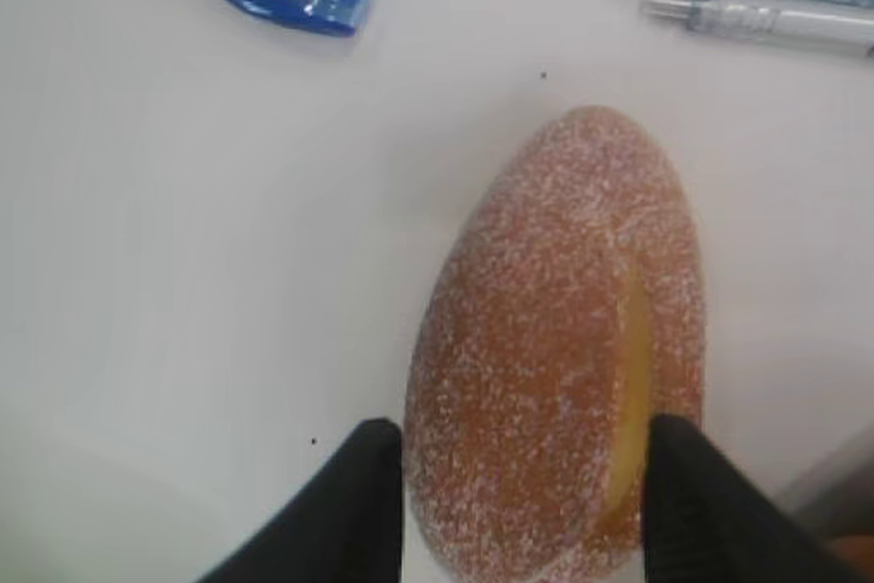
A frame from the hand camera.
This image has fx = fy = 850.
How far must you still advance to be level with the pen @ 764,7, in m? 0.101 m.
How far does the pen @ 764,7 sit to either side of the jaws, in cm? For the pen @ 764,7: 5.6 cm right.
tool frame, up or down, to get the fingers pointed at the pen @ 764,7 Move the gripper up.
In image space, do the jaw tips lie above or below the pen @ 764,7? In the camera image, the jaw tips are below the pen @ 764,7.
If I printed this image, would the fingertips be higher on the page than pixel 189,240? No.
